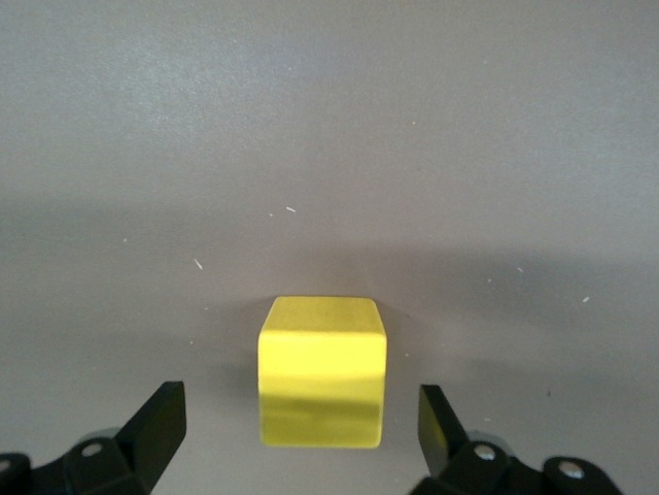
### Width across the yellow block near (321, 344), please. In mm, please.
roughly 49mm

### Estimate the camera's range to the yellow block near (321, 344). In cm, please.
roughly 15.6cm

